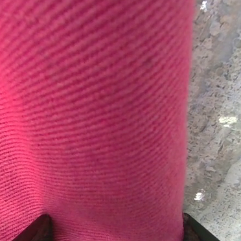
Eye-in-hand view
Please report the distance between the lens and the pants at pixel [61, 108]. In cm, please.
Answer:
5.9
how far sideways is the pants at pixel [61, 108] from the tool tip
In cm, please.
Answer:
1.3 left
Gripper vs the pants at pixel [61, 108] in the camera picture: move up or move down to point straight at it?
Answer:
up
